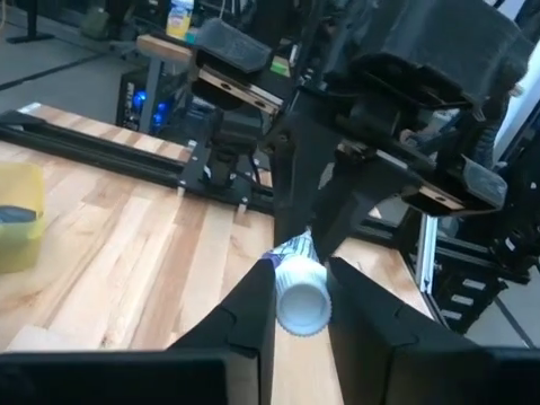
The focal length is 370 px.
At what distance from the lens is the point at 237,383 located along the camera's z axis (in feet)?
0.123

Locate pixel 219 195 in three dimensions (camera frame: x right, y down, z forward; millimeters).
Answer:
(-86, -11, 618)

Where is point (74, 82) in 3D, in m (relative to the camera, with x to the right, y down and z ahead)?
(-1.733, -1.061, 3.224)

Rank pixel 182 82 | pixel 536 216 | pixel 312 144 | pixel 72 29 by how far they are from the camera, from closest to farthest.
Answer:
pixel 312 144
pixel 536 216
pixel 182 82
pixel 72 29

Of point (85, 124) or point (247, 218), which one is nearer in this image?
point (247, 218)

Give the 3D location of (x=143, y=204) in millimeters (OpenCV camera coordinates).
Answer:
(-194, 4, 559)

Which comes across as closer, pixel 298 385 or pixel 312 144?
pixel 312 144

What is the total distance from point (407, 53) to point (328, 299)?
10.3 cm

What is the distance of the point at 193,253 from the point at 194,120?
2.162 metres

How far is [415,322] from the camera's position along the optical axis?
67mm

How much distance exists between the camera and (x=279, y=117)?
185 millimetres

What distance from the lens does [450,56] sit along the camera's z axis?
0.143 meters

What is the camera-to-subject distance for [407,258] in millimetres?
671

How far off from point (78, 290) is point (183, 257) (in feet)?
0.440

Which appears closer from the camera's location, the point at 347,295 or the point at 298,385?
the point at 347,295

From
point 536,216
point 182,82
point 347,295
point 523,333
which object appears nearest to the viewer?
point 347,295

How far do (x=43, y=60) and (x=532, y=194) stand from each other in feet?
13.192

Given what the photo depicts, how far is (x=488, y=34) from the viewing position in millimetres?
143

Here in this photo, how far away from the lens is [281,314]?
0.301ft

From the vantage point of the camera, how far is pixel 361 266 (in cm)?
59.9

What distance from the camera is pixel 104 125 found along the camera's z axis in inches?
29.70

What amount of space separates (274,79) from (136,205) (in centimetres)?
42.4

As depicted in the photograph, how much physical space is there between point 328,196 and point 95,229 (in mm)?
380
